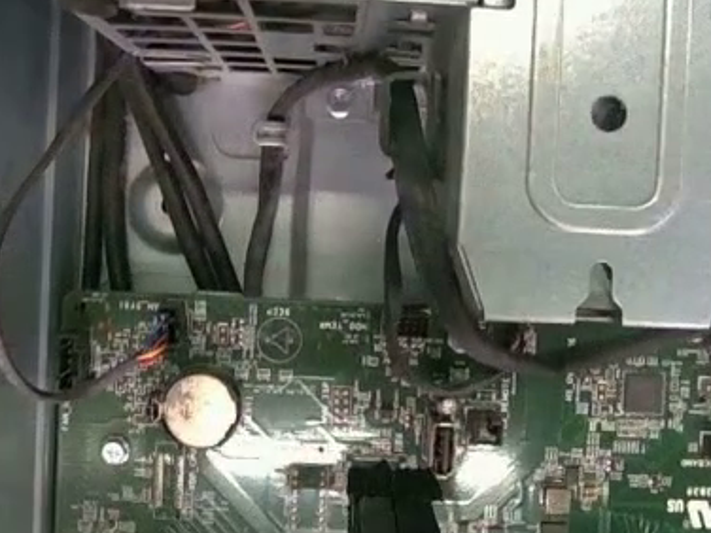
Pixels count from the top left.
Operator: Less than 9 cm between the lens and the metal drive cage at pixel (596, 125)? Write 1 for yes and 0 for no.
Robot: 0
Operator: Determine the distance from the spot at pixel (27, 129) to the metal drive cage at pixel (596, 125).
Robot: 13.5 cm
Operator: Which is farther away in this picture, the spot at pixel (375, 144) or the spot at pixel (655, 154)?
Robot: the spot at pixel (375, 144)
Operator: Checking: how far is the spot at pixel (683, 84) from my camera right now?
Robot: 12.5 cm
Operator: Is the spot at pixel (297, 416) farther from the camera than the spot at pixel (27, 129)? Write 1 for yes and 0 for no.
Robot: 1
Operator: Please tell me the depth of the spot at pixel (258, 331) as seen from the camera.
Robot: 21.2 cm
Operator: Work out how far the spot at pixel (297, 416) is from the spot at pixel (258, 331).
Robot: 2.7 cm
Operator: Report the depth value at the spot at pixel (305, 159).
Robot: 22.2 cm
